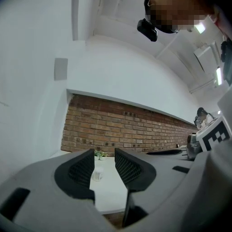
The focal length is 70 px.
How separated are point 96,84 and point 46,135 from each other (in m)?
0.699

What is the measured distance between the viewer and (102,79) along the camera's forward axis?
2.379ft

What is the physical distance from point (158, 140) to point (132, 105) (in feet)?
2.428

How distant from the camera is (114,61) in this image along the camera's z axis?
2.812ft

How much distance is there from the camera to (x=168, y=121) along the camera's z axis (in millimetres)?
1229

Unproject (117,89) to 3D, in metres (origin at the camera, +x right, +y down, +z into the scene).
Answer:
(0.029, -0.309, 0.770)

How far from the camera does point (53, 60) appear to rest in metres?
0.359

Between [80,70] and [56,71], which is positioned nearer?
[56,71]

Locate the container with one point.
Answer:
[98, 173]

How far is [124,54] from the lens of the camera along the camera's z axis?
997mm

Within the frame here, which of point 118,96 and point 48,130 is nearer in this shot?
point 48,130

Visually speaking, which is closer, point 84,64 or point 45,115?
point 45,115

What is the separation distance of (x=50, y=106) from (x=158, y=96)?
1387mm

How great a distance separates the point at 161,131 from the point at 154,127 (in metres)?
0.191

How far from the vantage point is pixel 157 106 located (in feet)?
3.147

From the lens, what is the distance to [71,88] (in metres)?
0.583

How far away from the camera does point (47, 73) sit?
355 millimetres

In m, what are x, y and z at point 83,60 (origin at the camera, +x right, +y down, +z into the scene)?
(-0.400, -0.761, 0.696)
